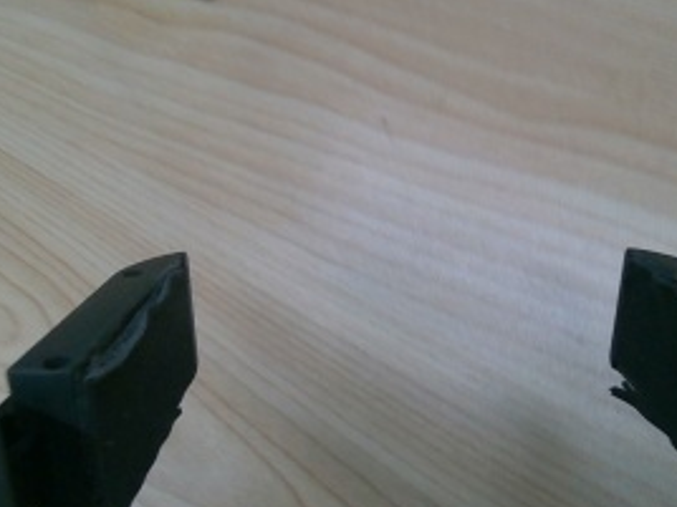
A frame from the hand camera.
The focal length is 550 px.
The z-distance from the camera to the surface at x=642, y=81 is 16.0 centimetres.
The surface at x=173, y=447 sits 12.6 centimetres from the camera.
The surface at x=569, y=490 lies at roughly 11.2 centimetres from the camera.
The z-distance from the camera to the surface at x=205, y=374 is 13.3 centimetres.
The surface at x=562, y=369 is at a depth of 12.4 centimetres.
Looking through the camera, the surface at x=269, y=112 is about 17.1 centimetres away.
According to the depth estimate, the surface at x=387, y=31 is 18.2 centimetres from the camera.
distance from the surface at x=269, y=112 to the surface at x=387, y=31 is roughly 5.0 centimetres
